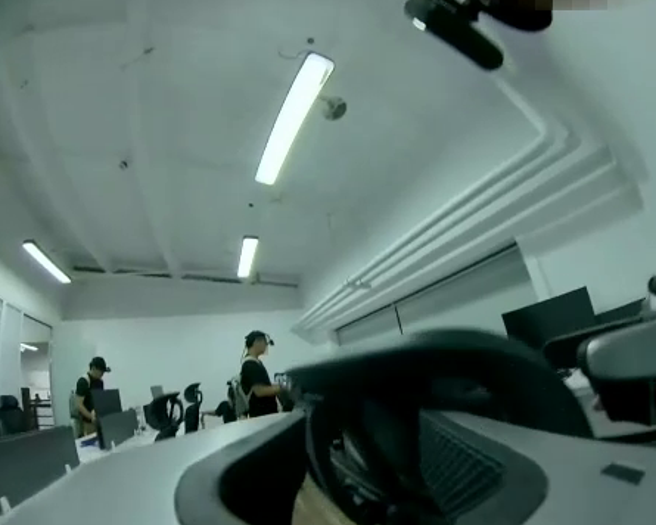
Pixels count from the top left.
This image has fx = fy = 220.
* **camera range to point (370,160):** 2.38 m.
* **line length point (389,313) to point (487,198):** 1.95 m.
* **point (397,202) depth from viewpoint:** 2.48 m.
